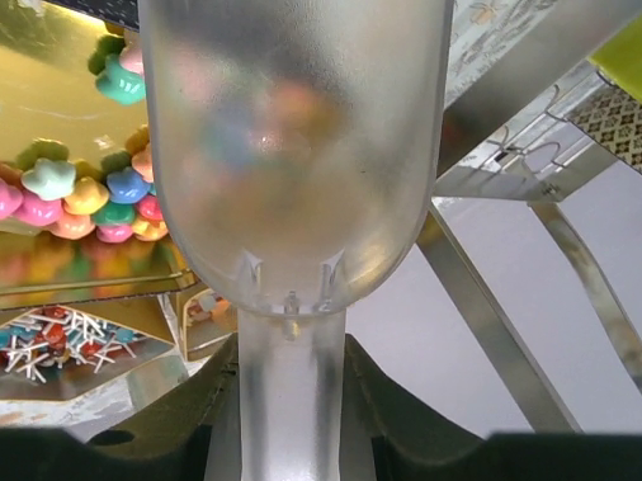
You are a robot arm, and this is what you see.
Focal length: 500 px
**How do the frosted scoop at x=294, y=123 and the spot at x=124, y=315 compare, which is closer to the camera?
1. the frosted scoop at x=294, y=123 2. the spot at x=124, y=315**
1

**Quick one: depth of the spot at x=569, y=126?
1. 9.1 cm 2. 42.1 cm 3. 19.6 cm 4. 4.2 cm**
2

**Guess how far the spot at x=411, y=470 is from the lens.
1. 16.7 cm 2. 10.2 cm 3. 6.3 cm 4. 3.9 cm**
3

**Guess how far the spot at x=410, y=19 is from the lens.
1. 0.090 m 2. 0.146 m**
1

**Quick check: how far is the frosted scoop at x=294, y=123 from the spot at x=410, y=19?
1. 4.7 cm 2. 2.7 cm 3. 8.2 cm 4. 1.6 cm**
2

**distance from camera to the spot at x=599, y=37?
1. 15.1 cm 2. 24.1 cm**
2

